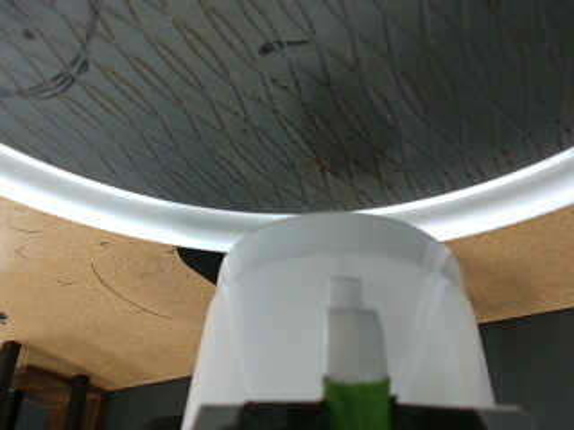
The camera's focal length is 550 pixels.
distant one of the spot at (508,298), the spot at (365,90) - The spot at (508,298).
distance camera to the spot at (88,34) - 6.1 inches.
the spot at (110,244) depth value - 23.3 inches.
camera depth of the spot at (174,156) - 7.7 inches.
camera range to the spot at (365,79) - 6.4 inches.
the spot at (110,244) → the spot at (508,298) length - 18.2 inches.
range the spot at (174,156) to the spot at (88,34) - 2.0 inches.
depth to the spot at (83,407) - 37.3 inches.
